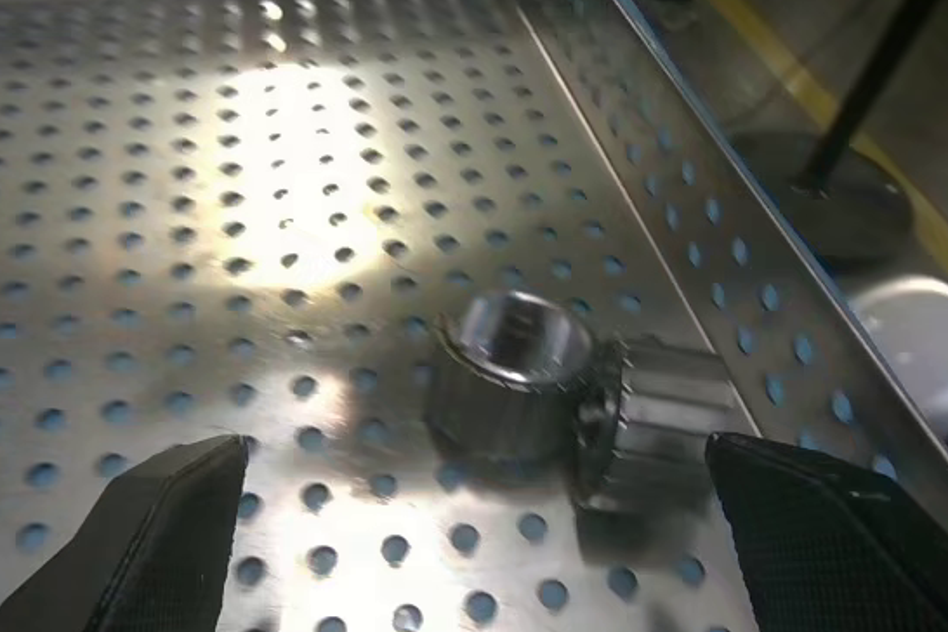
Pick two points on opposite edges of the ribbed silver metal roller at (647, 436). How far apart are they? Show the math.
Actual size ~ 3.5 cm
Edges: (629, 513), (669, 347)
Size in pixels = sqrt((669 - 629)**2 + (513 - 347)**2) = 171 px
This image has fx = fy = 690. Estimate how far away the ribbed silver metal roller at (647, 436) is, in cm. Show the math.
Depth = focal length * actual size / size in pixels = 690 * 3.5 / 171 = 14.1 cm
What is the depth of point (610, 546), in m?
0.139
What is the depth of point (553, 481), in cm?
14.7
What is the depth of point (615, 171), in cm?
21.1
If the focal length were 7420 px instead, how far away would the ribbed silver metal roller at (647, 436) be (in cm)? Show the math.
Depth = focal length * actual size / size in pixels = 7420 * 3.5 / 171 = 151.9 cm
